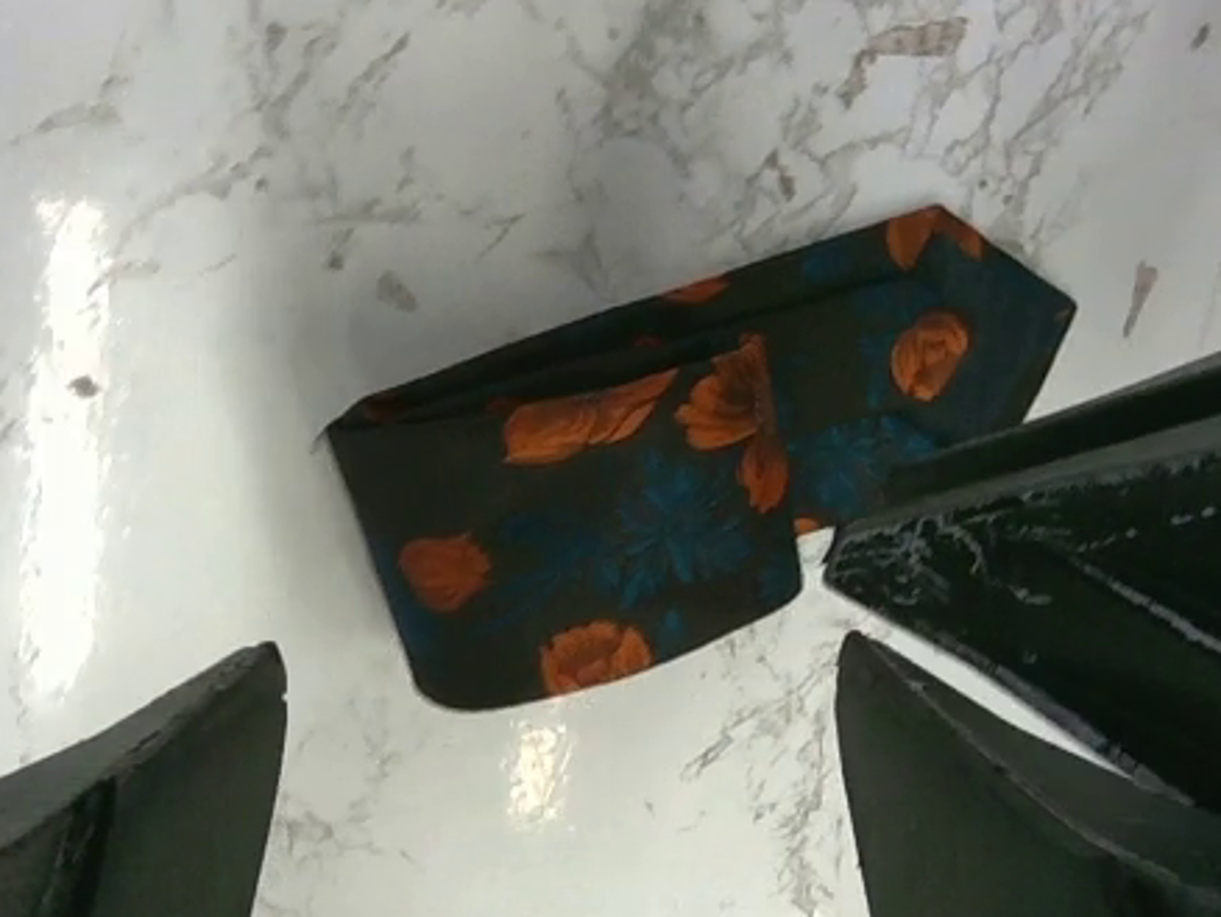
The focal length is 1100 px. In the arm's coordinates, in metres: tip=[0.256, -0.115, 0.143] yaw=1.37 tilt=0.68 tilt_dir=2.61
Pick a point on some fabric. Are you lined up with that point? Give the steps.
Fabric: at (589, 500)
Spot straight below the gripper: (459, 529)
Error right in the image ≈ 0.026 m
Error up in the image ≈ 0.005 m
Image right, in the arm's axes = (cos(yaw), sin(yaw)) = (cos(1.37), sin(1.37)) = (0.199, 0.980)
Image up, in the arm's axes = (-sin(yaw), cos(yaw)) = (-0.980, 0.199)
Move = error right · image right + error up · image up = 0.026 · (0.199, 0.980) + 0.005 · (-0.980, 0.199) = (0.000, 0.026) m
Target = tip + move = (0.256, -0.115) + (0.000, 0.026) = (0.256, -0.089) m
Length of the move = √(0.000² + 0.026²) = 0.026 m
Lined up (within 0.02 m)? 0.026 ≥ 0.02, so no
